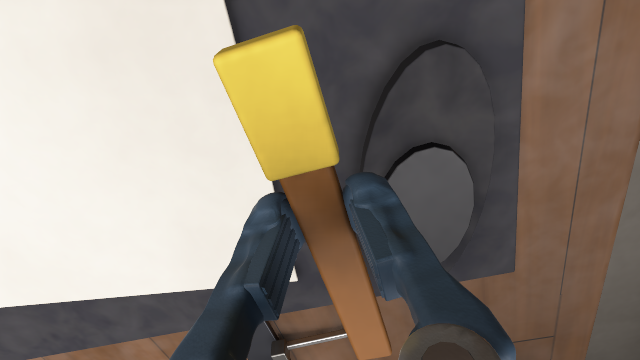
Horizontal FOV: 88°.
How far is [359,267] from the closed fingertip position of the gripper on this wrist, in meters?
0.028

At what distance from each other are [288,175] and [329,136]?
1.8cm

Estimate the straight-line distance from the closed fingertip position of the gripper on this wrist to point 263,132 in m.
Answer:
0.041

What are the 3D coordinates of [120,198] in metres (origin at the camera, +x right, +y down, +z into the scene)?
(-0.172, 0.016, 0.284)

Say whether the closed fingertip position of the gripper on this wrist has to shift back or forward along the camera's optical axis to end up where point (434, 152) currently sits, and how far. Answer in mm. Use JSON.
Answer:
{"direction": "forward", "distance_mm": 117}

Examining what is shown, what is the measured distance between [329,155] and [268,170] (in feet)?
0.063

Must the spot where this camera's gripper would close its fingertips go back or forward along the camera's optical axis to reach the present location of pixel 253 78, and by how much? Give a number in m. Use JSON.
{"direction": "back", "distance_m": 0.038}

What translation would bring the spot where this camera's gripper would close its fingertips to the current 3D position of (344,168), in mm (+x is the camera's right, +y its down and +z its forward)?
(19, -20, 152)

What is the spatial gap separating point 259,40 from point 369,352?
14.8 centimetres

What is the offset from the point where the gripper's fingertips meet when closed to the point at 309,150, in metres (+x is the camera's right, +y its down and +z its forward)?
(-0.004, -0.019, -0.026)

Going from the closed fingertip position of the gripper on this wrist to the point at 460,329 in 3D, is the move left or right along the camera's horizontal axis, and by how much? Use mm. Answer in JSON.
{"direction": "right", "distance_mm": 25}

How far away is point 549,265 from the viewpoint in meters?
0.339

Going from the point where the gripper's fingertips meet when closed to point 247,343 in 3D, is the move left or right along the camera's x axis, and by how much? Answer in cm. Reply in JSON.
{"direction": "left", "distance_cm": 2.0}

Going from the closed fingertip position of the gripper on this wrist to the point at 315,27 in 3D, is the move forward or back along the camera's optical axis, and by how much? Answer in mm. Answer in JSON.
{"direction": "forward", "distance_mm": 95}

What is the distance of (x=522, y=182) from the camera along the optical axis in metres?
0.286

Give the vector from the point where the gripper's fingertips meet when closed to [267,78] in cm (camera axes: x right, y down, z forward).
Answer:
(-1.5, -3.7, -3.8)

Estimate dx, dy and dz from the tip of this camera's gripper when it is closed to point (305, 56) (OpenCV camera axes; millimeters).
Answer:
(-5, -41, -40)

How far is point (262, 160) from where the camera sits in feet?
0.323

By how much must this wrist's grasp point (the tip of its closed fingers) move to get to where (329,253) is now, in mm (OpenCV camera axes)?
(2, 17, 0)

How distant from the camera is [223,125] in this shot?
0.247 meters
